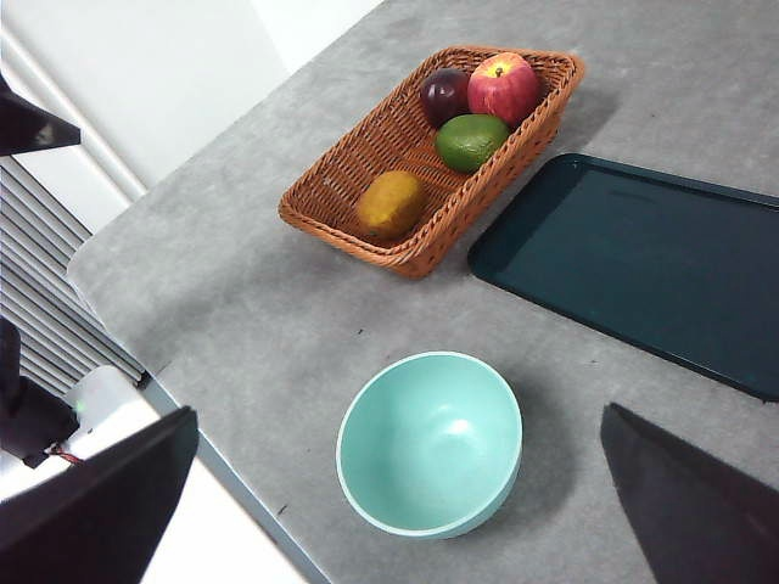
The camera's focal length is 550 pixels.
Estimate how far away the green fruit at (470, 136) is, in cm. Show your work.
True span ~ 6.2 cm
Endpoints: (444, 163), (491, 116)
Span in pixels = sqrt((491 - 444)**2 + (163 - 116)**2) = 66 px
Depth = focal length * true span / span in pixels = 550 * 6.2 / 66 = 51.7 cm
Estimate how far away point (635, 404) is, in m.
0.36
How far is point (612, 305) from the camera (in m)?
0.41
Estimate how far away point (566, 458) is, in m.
0.36
